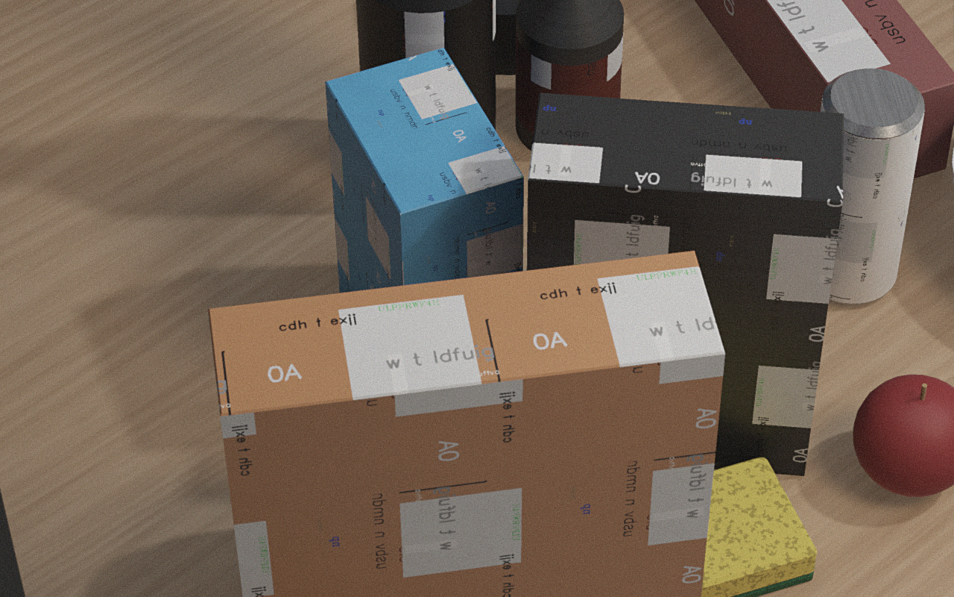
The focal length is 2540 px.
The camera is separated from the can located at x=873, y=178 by 1.32m.
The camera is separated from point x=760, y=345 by 1.25m.
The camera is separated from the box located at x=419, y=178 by 1.24m.
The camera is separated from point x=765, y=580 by 1.26m.
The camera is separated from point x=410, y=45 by 1.36m.
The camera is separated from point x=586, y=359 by 1.00m.
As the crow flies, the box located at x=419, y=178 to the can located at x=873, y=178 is 0.25m.
